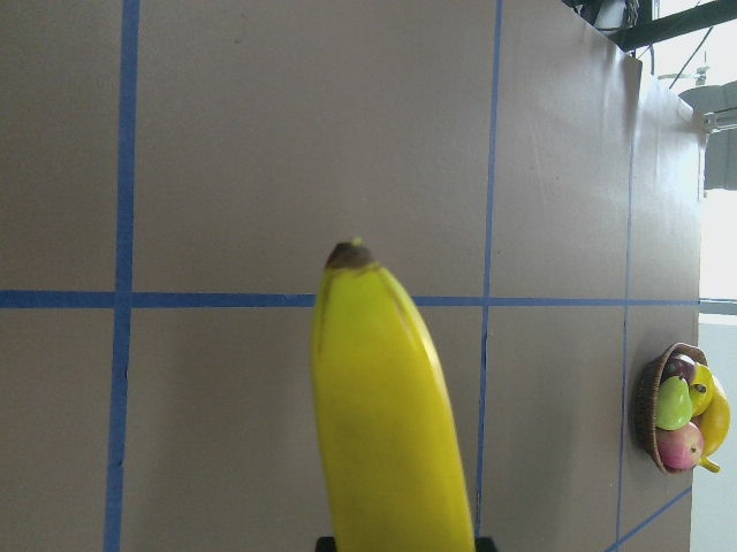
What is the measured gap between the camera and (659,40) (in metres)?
0.965

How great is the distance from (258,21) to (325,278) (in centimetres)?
31.8

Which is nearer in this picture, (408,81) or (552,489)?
(408,81)

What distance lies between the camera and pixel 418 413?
0.425 ft

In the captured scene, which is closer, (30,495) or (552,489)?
(30,495)

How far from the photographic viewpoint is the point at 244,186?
15.37 inches

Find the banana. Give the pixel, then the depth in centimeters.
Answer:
[386, 426], 12.8 centimeters

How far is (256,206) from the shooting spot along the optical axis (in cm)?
39.7

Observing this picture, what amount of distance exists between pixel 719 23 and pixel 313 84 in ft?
2.756

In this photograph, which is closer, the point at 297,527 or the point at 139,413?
the point at 139,413

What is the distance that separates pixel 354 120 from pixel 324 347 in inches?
14.13

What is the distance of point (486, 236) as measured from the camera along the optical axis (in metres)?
0.600

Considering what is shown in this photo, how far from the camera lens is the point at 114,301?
33.1cm

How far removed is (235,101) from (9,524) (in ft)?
0.976

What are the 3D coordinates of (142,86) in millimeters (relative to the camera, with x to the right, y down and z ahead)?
(-143, -121, 338)

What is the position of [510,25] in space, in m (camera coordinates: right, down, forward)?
(0.165, -0.294, 0.621)

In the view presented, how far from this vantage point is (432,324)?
1.770 feet

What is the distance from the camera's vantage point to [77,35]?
1.023 ft
